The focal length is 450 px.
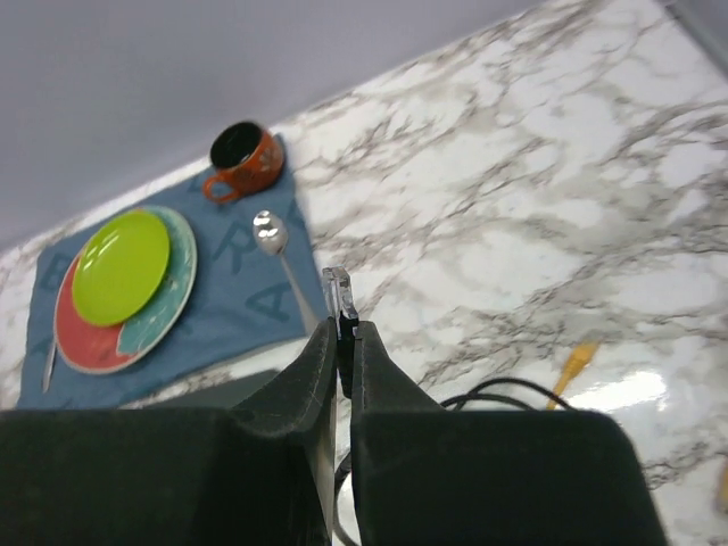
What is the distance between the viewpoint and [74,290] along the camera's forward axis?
560 mm

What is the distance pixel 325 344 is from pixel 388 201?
384mm

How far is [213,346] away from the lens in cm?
47.4

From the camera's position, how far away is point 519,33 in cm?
52.5

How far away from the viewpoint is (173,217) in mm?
556

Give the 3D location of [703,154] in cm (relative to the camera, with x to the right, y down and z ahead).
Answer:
(30.3, -10.9, 39.7)

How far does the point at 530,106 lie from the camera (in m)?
0.479

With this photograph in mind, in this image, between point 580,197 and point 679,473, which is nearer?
point 679,473

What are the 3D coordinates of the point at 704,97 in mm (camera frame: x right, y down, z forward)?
(319, -168, 417)

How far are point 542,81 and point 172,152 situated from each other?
48.2cm

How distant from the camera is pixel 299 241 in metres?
0.502

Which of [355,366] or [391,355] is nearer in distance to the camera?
[355,366]

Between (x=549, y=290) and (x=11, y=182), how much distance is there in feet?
2.264

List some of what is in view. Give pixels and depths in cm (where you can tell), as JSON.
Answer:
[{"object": "glossy green plate", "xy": [120, 264], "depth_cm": 55.9}, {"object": "clear plug", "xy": [337, 290]}, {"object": "metal spoon", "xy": [279, 245], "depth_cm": 50.4}, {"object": "orange cup", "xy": [245, 154], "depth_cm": 55.1}]

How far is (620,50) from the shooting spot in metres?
0.468

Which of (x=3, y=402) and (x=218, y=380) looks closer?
(x=218, y=380)

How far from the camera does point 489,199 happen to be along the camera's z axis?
0.452 metres

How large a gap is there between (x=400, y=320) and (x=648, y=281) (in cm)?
21.7
